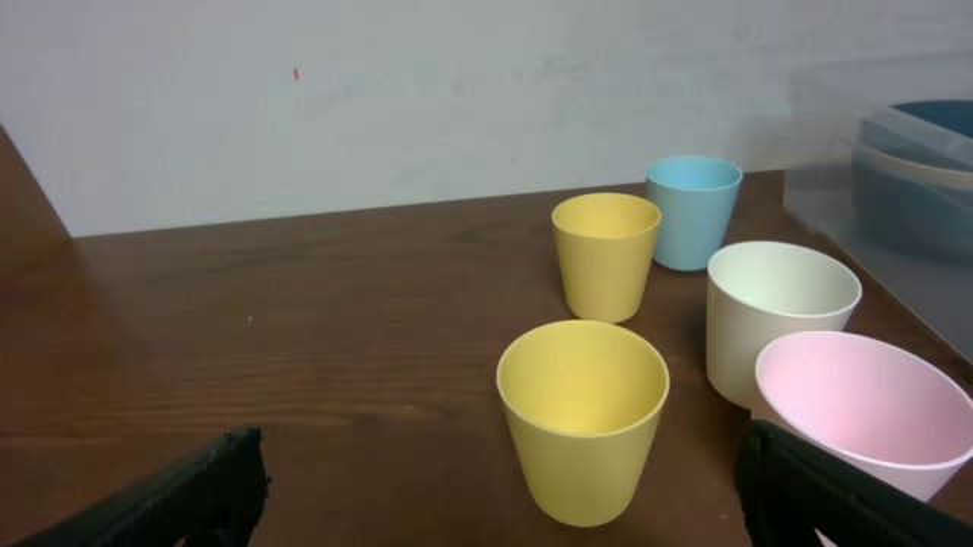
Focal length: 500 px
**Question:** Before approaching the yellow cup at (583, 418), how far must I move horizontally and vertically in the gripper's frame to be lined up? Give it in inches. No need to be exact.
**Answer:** Right: 2 inches, then down: 5 inches

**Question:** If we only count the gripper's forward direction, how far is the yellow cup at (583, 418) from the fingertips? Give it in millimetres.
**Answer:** ~144 millimetres

